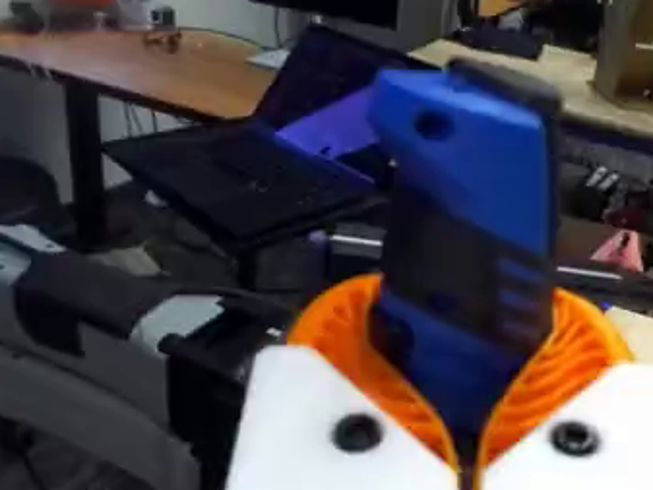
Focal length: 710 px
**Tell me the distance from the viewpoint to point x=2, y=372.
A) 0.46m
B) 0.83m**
A)

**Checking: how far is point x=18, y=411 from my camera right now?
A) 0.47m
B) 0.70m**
A)

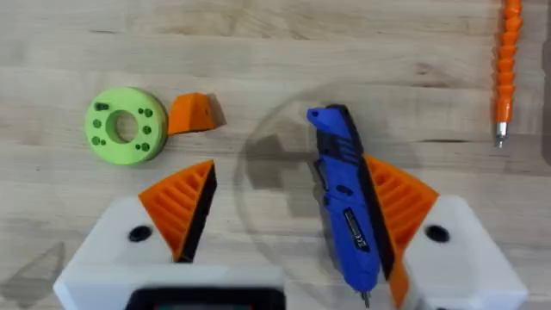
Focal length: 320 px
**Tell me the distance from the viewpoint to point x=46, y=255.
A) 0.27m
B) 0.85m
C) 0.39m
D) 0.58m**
C)

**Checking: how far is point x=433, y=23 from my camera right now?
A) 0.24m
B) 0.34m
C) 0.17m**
B)

